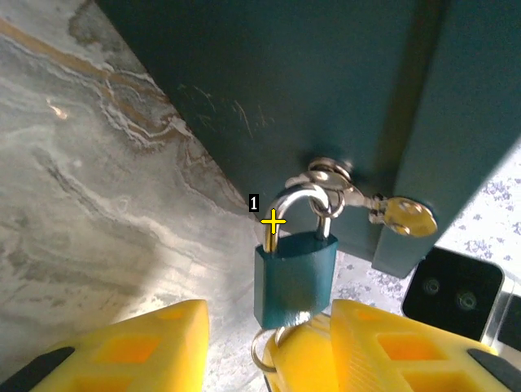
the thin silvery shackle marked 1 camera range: 3 in.
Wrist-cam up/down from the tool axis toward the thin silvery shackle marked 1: Up.
